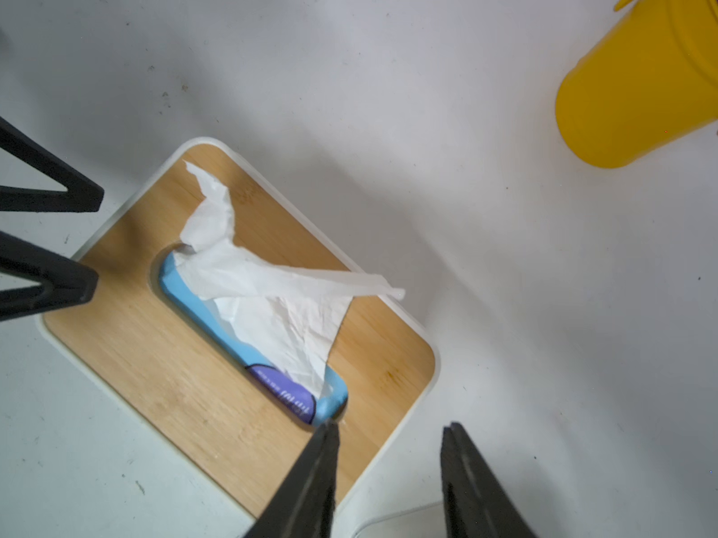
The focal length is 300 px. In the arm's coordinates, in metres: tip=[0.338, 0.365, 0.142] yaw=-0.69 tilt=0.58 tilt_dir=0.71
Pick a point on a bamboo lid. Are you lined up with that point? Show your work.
Bamboo lid: pixel (176, 363)
Going straight down, the gripper lands at: (372, 385)
Error right in the image ≈ -0.095 m
Error up in the image ≈ 0.011 m
Image right, in the arm's axes = (cos(yaw), sin(yaw)) = (cos(-0.69), sin(-0.69)) = (0.771, -0.637)
Image up, in the arm's axes = (-sin(yaw), cos(yaw)) = (0.637, 0.771)
Move = error right * image right + error up * image up = -0.095 * (0.771, -0.637) + 0.011 * (0.637, 0.771) = (-0.066, 0.069) m
New position = tip + move = (0.338, 0.365) + (-0.066, 0.069) = (0.272, 0.434) m
Distance to move = sqrt((-0.066)^2 + 0.069^2) = 0.095 m
Lined up (within 0.02 m)? 0.095 >= 0.02, so no
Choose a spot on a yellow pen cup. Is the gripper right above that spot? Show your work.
Yellow pen cup: pixel (650, 92)
Going straight down, the gripper lands at: (372, 385)
Error right in the image ≈ 0.189 m
Error up in the image ≈ 0.174 m
Image right, in the arm's axes = (cos(yaw), sin(yaw)) = (cos(-0.69), sin(-0.69)) = (0.771, -0.637)
Image up, in the arm's axes = (-sin(yaw), cos(yaw)) = (0.637, 0.771)
Move = error right * image right + error up * image up = 0.189 * (0.771, -0.637) + 0.174 * (0.637, 0.771) = (0.257, 0.014) m
New position = tip + move = (0.338, 0.365) + (0.257, 0.014) = (0.595, 0.379) m
Distance to move = sqrt(0.257^2 + 0.014^2) = 0.257 m
Lined up (within 0.02 m)? 0.257 >= 0.02, so no
